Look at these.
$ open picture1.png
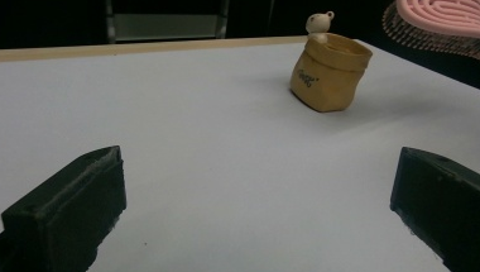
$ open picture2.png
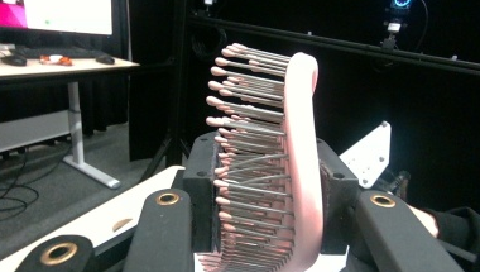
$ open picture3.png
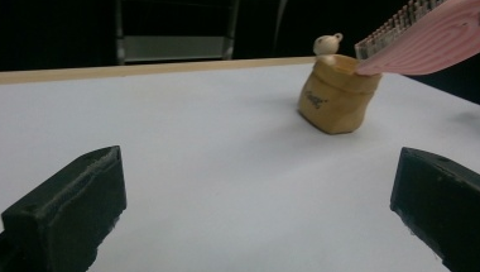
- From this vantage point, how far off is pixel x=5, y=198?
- 187mm.
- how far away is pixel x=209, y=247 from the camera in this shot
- 184mm.
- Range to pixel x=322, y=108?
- 327mm.
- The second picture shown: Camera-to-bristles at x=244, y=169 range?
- 87mm.
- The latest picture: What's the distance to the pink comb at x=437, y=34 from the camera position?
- 203mm.
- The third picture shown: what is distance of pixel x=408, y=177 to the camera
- 84mm.
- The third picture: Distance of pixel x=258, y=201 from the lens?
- 226mm.
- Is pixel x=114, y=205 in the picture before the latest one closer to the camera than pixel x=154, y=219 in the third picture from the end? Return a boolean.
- False
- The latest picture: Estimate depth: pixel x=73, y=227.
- 61mm.
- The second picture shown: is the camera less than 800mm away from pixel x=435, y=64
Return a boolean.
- False
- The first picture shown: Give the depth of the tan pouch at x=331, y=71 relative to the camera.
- 315mm.
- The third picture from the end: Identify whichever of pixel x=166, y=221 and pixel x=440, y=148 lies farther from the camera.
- Pixel x=440, y=148.
